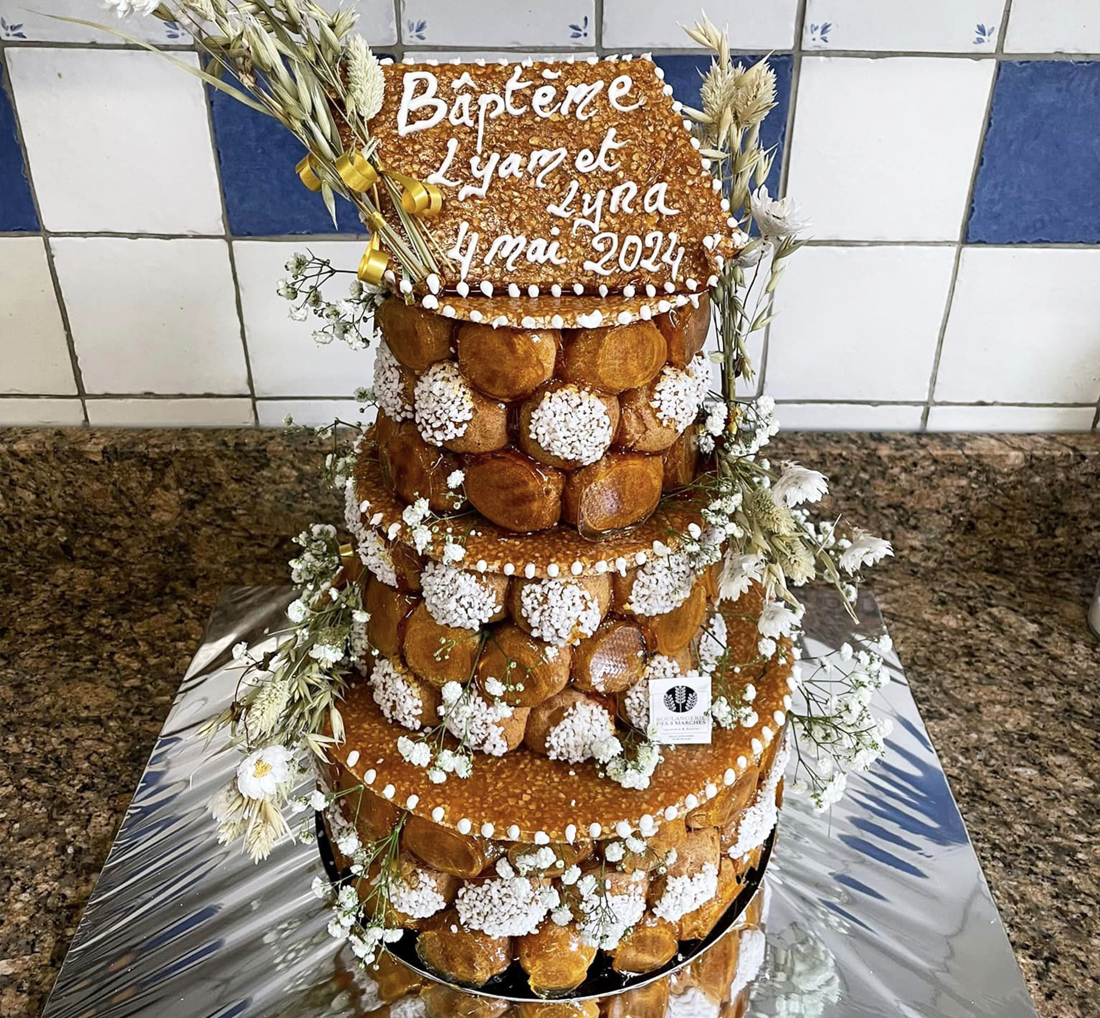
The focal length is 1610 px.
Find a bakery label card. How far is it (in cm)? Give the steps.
Pixel: (680, 709)
Opposite edges: (677, 744), (683, 675)
Size in the image = √((683 - 677)² + (744 - 675)²) = 69 px
Actual size ≈ 3.1 cm
Distance = focal length × actual size / size in the image = 1610 × 3.1 / 69 = 72.3 cm
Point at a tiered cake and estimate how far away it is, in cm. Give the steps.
Pixel: (551, 542)
Opposite edges: (545, 67), (558, 991)
Size in the image = √((558 - 545)² + (991 - 67)²) = 924 px
Actual size ≈ 40.4 cm
Distance = focal length × actual size / size in the image = 1610 × 40.4 / 924 = 70.4 cm
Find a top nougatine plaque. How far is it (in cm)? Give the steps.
Pixel: (555, 180)
Opposite edges: (377, 115), (734, 250)
Size in the image = √((734 - 377)² + (250 - 115)²) = 382 px
Actual size ≈ 15.7 cm
Distance = focal length × actual size / size in the image = 1610 × 15.7 / 382 = 66.2 cm
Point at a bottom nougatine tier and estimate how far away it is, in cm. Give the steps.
Pixel: (557, 848)
Opposite edges: (335, 861), (771, 831)
Size in the image = √((771 - 335)² + (861 - 831)²) = 437 px
Actual size ≈ 19.9 cm
Distance = focal length × actual size / size in the image = 1610 × 19.9 / 437 = 73.3 cm
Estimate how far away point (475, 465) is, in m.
0.690
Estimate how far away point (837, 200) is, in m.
0.957
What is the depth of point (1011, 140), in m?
0.943
